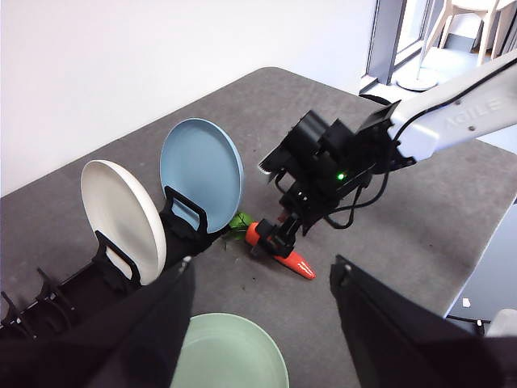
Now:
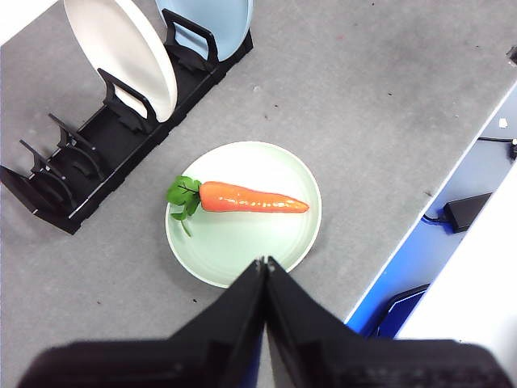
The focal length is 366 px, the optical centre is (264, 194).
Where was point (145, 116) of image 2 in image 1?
[129, 278]
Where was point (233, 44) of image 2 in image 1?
[222, 221]
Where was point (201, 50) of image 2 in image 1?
[193, 221]
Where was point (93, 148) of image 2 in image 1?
[72, 308]
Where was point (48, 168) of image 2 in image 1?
[18, 321]
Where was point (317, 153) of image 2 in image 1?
[289, 331]
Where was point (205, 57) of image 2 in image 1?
[195, 228]
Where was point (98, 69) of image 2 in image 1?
[96, 231]
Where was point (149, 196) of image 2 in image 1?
hidden
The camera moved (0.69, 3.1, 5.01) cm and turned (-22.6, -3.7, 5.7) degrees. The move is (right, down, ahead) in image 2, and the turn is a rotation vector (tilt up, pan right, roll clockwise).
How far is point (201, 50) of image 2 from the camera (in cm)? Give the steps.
Match in image 1: (193, 221)
Lens distortion: small
With the camera's turn undone = (193, 221) rotated by (22.6, 3.7, -5.7) degrees = (210, 79)
Parallax in y = 79 − 50 = 29 px
Pixels from centre = 79 − 194 = -115 px
Depth = (focal length × move down − pixels from centre × move ahead) / parallax = (366 × 3.1 − (-115) × 5.01) / 29 = (1134.6 − (-576.15)) / 29 = 1710.75 / 29 = 59.0 cm
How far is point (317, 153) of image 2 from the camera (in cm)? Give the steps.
Match in image 1: (289, 331)
Lens distortion: small
With the camera's turn undone = (289, 331) rotated by (22.6, 3.7, -5.7) degrees = (317, 177)
Parallax in y = 177 − 153 = 24 px
Pixels from centre = 177 − 194 = -17 px
Depth = (focal length × move down − pixels from centre × move ahead) / parallax = (366 × 3.1 − (-17) × 5.01) / 24 = (1134.6 − (-85.17)) / 24 = 1219.77 / 24 = 50.8 cm
